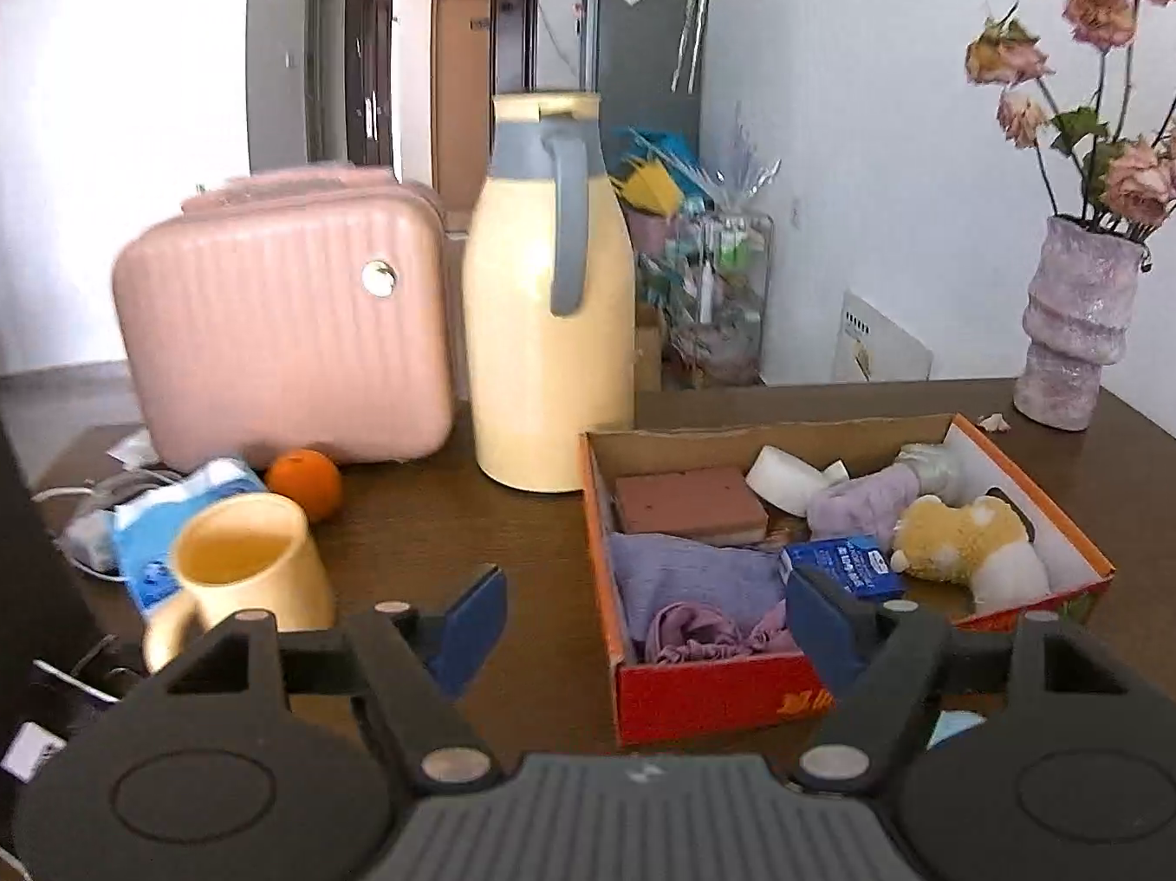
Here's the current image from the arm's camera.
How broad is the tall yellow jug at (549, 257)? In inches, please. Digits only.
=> 5.2
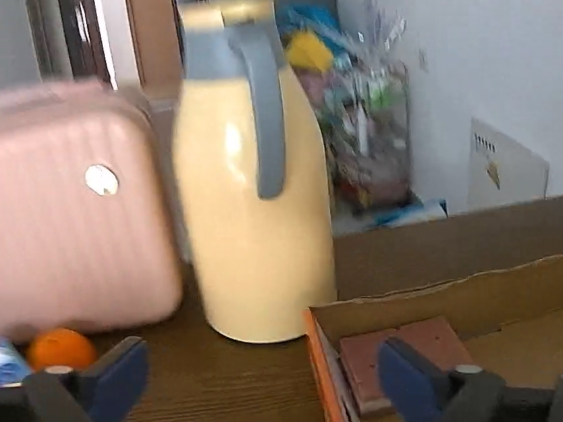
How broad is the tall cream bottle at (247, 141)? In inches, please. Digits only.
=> 5.1
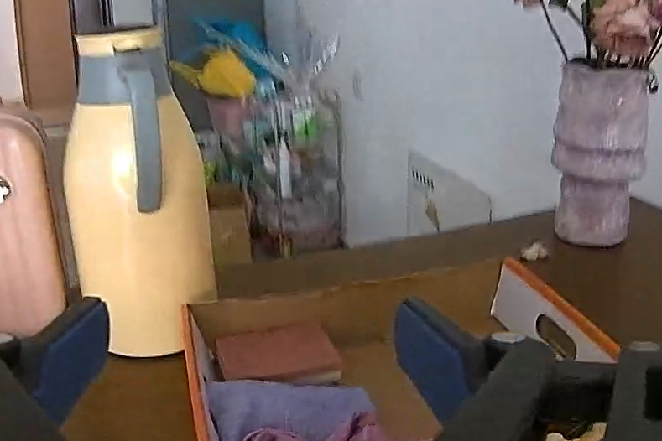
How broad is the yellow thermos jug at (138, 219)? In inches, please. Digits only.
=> 5.2
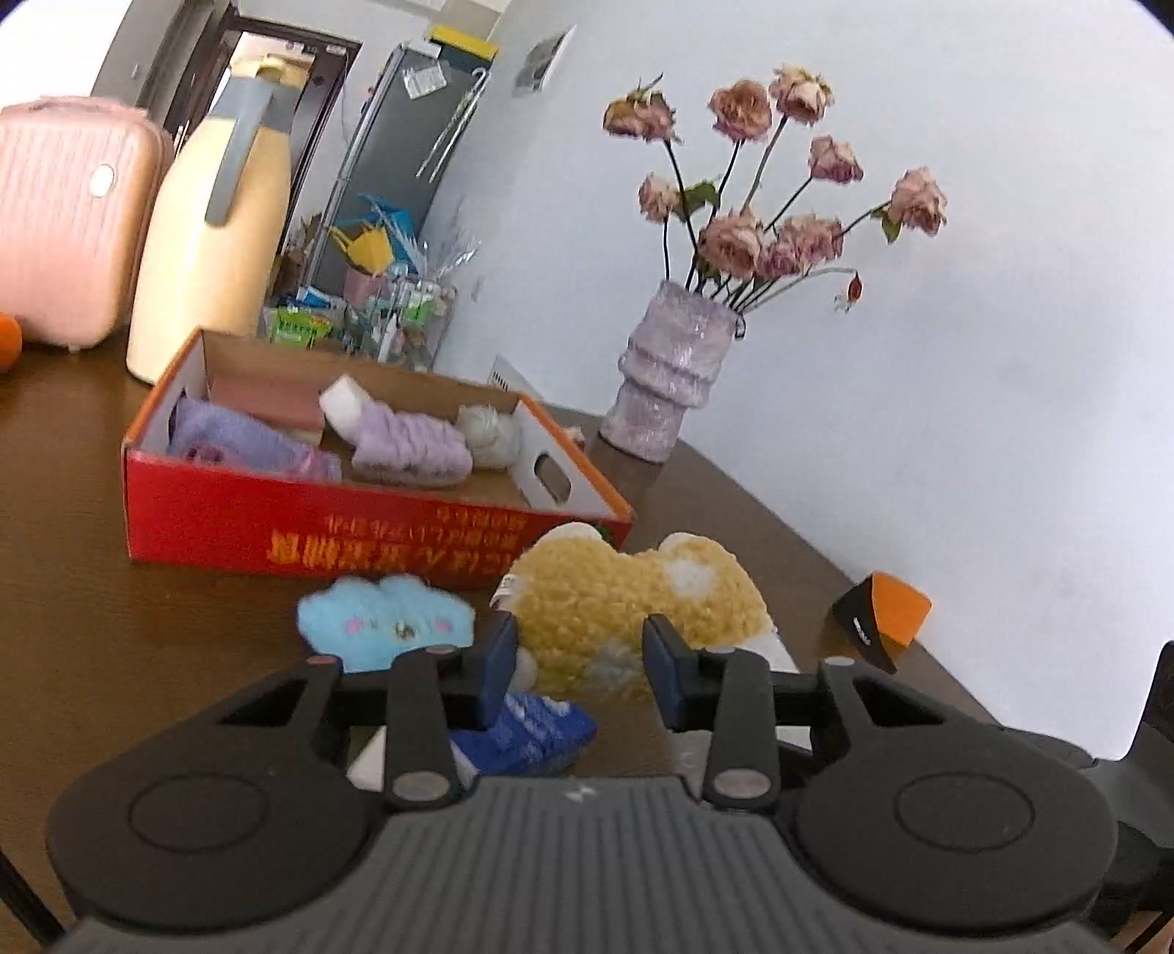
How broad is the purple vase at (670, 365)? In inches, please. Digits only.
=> 5.2
